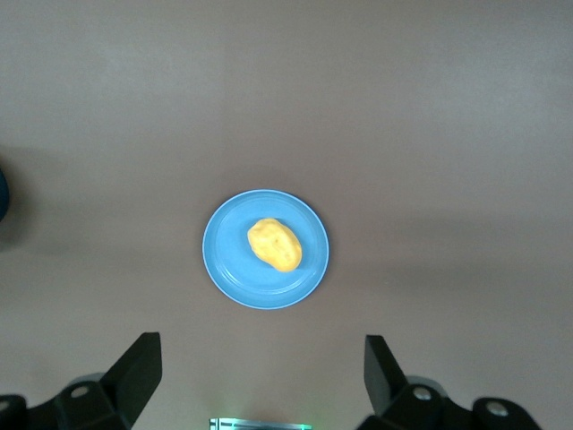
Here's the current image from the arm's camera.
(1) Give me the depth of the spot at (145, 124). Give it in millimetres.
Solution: Its depth is about 527 mm.
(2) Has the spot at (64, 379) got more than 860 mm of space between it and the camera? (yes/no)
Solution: No
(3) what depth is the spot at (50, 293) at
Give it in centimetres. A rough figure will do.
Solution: About 60 cm.
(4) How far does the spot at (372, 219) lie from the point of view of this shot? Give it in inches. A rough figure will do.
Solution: It's 22 in away.
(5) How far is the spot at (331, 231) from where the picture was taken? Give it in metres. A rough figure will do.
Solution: 0.56 m.
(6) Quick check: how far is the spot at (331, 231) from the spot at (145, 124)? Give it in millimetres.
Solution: Roughly 332 mm in a straight line.
